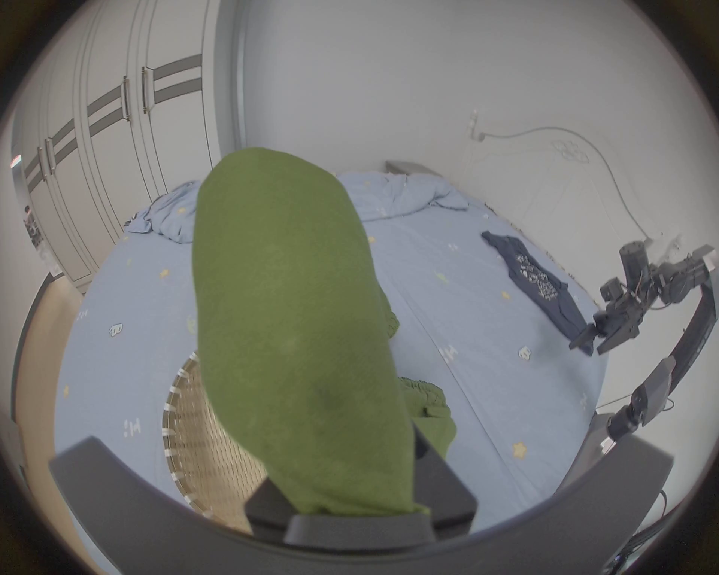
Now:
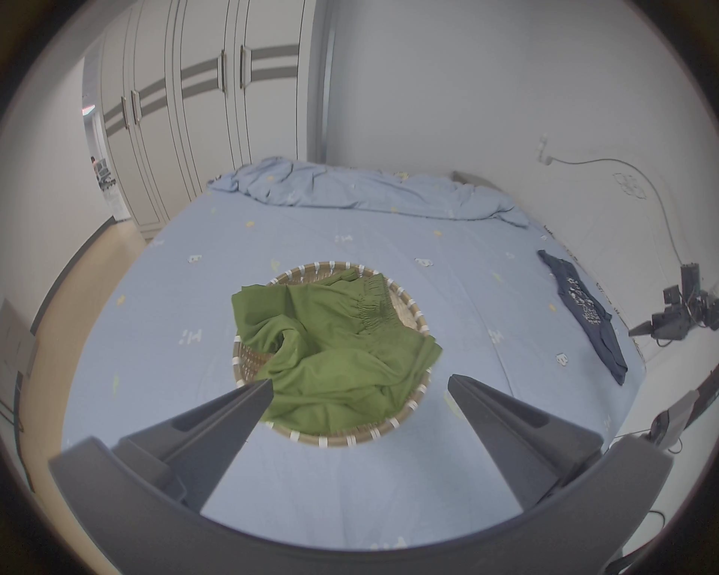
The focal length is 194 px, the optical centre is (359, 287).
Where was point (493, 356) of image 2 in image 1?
[448, 377]
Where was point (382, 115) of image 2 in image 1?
[302, 113]
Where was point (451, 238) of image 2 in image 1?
[386, 242]
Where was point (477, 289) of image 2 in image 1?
[420, 299]
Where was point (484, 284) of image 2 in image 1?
[428, 291]
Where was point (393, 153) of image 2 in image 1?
[320, 152]
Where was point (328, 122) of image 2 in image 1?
[246, 130]
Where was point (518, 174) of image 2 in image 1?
[452, 154]
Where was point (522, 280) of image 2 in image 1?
[470, 272]
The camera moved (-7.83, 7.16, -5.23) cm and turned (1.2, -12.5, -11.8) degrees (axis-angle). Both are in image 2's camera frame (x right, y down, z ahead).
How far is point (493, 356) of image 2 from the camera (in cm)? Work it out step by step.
In image 1: (448, 377)
Lens distortion: too large to triangulate
Depth ≈ 32.8 cm
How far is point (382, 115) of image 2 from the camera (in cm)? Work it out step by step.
In image 1: (302, 113)
Lens distortion: too large to triangulate
Depth ≈ 116.8 cm
